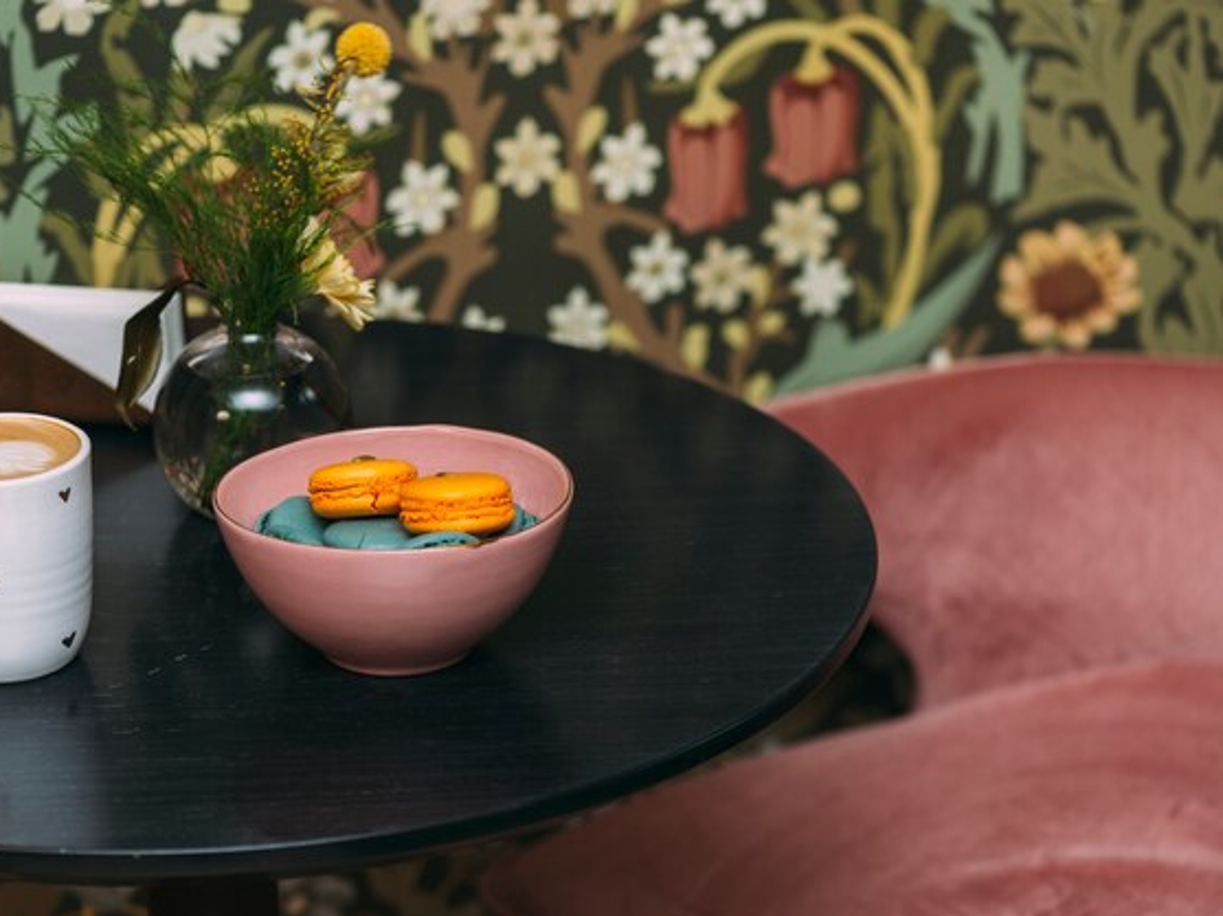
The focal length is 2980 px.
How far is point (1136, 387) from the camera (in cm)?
167.7
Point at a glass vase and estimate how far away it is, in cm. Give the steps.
Position in the image: (242, 405)
Endpoints: (156, 453), (328, 354)
Size in the image = √((328 - 156)² + (453 - 354)²) = 198 px
Real size ≈ 8.7 cm
Depth = focal length · real size / size in the image = 2980 · 8.7 / 198 = 130.9 cm
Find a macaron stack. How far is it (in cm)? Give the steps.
Position in the image: (396, 508)
Endpoints: (260, 519), (534, 517)
Size in the image = √((534 - 260)² + (519 - 517)²) = 274 px
Real size ≈ 11.1 cm
Depth = focal length · real size / size in the image = 2980 · 11.1 / 274 = 120.7 cm
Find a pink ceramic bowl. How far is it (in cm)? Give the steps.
Position in the image: (396, 581)
Endpoints: (238, 563), (558, 537)
Size in the image = √((558 - 238)² + (563 - 537)²) = 321 px
Real size ≈ 12.6 cm
Depth = focal length · real size / size in the image = 2980 · 12.6 / 321 = 117.0 cm
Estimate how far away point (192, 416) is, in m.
1.316
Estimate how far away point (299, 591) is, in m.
1.158
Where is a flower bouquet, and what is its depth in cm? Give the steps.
Position in the image: (231, 247)
Endpoints: (209, 510), (227, 84)
Size in the image = √((227 - 209)² + (510 - 84)²) = 426 px
Real size ≈ 18.6 cm
Depth = focal length · real size / size in the image = 2980 · 18.6 / 426 = 130.1 cm
